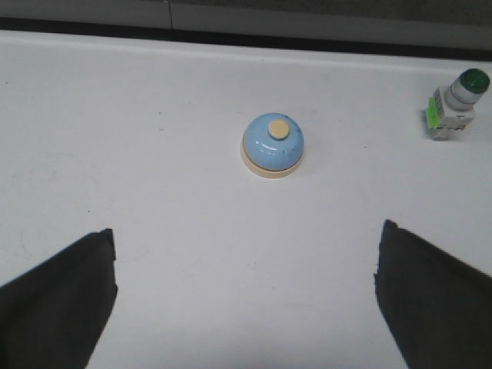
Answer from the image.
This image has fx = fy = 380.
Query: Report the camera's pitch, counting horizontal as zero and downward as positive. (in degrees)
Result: 66°.
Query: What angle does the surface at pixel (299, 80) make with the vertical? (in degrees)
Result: 90°.
